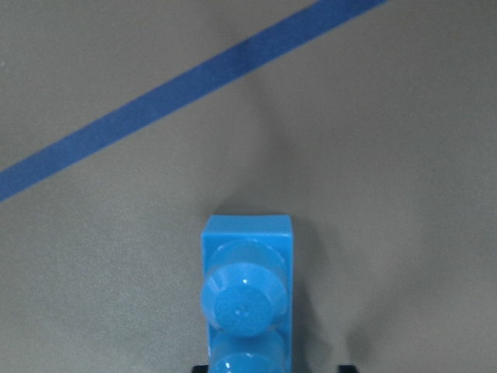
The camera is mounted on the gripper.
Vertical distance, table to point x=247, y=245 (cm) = 1.9
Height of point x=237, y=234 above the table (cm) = 1.6
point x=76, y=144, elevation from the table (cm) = 0.0
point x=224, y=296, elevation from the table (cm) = 3.5
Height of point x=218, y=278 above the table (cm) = 3.3
